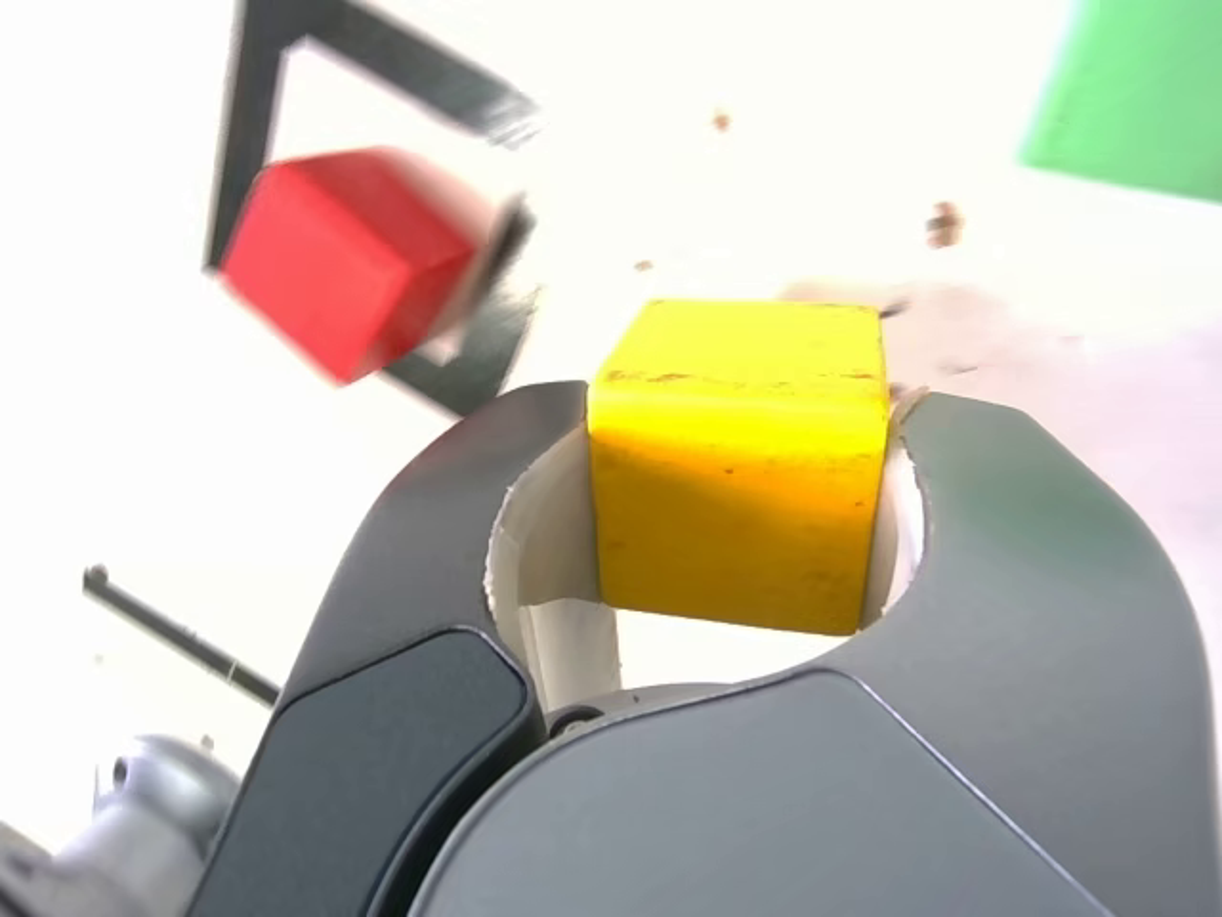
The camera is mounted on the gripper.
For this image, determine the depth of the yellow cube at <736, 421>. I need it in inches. Maybe 3.6 inches.
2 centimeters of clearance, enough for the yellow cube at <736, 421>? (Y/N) N
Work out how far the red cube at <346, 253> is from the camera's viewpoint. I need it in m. 0.171 meters.
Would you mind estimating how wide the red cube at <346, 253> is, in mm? Best guess: 56 millimeters.
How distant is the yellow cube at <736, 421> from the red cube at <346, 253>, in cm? About 11.7 centimeters.
